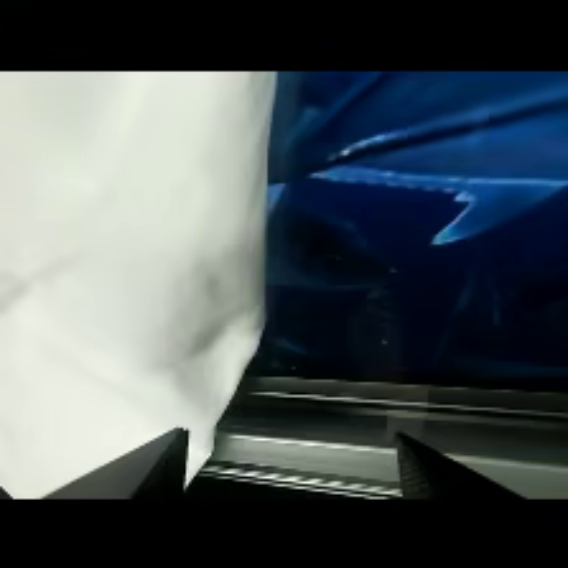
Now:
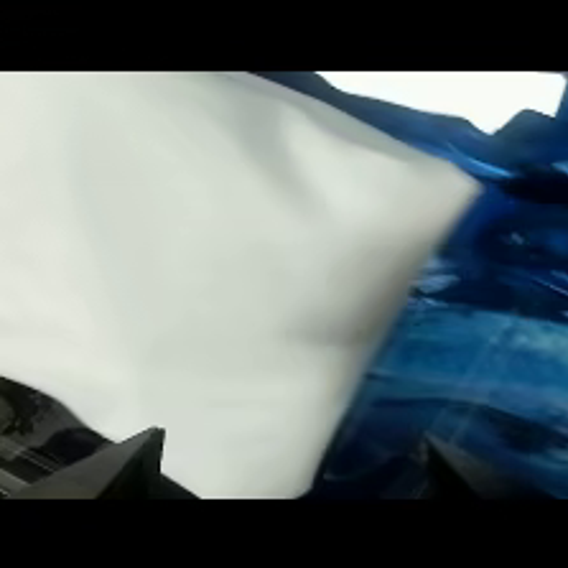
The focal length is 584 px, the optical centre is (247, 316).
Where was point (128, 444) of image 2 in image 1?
on the gripper
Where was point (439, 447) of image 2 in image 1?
on the gripper
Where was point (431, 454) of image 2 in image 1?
on the gripper
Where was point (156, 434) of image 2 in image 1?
on the gripper
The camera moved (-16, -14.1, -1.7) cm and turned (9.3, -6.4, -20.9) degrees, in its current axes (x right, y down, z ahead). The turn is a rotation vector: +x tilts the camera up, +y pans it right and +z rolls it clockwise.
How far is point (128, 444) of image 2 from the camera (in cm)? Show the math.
In image 1: it moves with the camera, so can't triangulate
Depth by eye ~ 14.7 cm
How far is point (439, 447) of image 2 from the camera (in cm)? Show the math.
In image 1: it moves with the camera, so can't triangulate
Depth by eye ~ 15.0 cm
